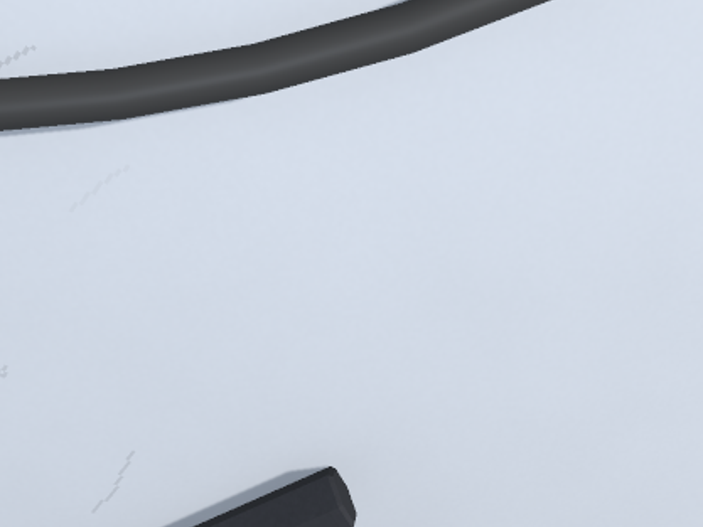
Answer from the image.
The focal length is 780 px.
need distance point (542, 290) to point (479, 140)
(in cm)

2 cm.

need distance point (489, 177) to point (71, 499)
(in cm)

7 cm.

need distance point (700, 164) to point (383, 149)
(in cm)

4 cm.

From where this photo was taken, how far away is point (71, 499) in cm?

10 cm.

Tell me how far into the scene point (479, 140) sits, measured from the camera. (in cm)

8 cm.

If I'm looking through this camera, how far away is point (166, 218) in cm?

8 cm.

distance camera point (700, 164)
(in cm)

9 cm.

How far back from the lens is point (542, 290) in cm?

10 cm.

